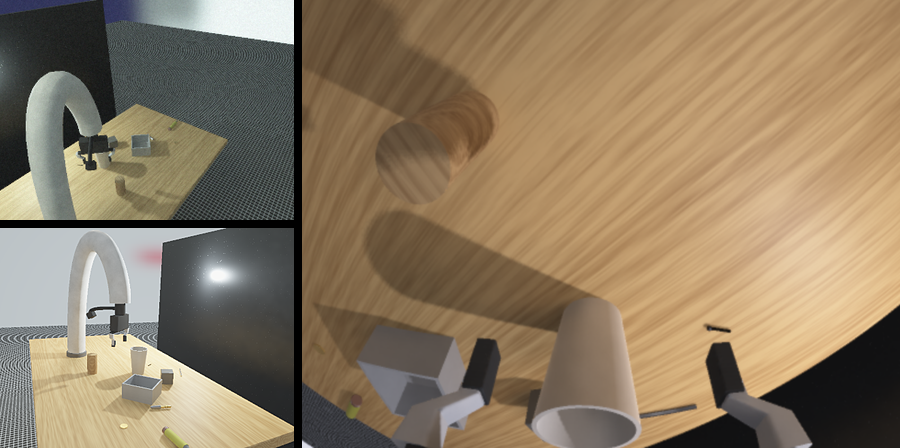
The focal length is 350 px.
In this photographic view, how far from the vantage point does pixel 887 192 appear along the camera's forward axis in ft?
0.68

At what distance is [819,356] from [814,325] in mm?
61

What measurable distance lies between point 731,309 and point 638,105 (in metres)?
0.18

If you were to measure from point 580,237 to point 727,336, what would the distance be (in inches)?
6.33

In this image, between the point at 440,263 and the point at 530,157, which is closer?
the point at 530,157

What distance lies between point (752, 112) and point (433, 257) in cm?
24.0

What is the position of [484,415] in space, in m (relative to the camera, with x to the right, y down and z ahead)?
(-0.137, 0.227, 0.359)

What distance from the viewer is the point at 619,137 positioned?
7.72 inches

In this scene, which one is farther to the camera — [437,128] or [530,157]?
[530,157]

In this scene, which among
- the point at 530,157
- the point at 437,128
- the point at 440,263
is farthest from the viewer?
the point at 440,263

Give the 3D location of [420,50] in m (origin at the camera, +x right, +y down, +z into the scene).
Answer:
(-0.103, -0.102, 0.167)

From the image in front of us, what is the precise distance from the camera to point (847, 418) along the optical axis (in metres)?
0.38

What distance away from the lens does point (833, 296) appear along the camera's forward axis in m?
0.26

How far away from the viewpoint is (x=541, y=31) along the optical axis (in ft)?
0.54

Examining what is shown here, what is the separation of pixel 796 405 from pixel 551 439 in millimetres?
481

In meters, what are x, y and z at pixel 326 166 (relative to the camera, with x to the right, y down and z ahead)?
(-0.203, -0.045, 0.201)

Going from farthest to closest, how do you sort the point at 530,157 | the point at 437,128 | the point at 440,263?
the point at 440,263 → the point at 530,157 → the point at 437,128

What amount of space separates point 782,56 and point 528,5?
144mm

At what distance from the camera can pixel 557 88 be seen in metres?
0.18

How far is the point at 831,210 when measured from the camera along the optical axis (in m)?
0.22

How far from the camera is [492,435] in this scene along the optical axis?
0.39 meters

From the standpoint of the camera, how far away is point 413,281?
0.25 meters
